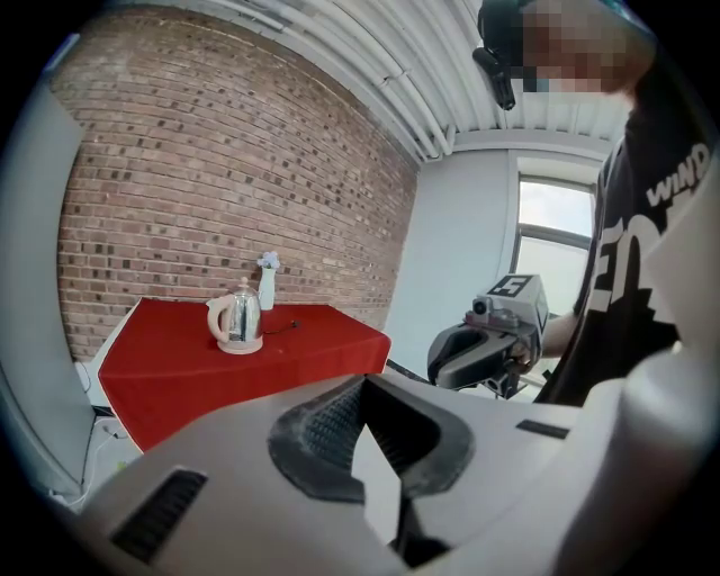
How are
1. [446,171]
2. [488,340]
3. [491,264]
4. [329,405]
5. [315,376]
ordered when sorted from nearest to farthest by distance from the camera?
[329,405], [488,340], [315,376], [491,264], [446,171]

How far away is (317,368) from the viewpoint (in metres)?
0.623

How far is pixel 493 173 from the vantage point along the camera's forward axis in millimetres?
1312

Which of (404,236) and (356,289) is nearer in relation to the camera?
(356,289)

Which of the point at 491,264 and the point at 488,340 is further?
the point at 491,264

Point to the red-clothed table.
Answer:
(169,370)

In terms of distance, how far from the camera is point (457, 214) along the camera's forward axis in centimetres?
158.3

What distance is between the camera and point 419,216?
1885 millimetres

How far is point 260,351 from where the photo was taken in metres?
0.514

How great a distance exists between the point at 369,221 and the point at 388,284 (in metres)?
0.749

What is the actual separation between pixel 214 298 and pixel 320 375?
72.4 cm

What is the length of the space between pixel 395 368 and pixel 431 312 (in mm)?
796

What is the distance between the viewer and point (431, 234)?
69.61 inches

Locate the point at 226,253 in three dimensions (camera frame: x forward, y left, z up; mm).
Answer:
(777, 734, 190)

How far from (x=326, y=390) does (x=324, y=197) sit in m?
1.275

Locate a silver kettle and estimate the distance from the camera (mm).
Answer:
(239, 317), 458 mm

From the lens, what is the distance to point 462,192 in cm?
154.1

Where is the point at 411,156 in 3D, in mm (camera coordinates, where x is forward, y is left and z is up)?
(1723, -609, 1606)

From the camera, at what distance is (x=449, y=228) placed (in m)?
1.638
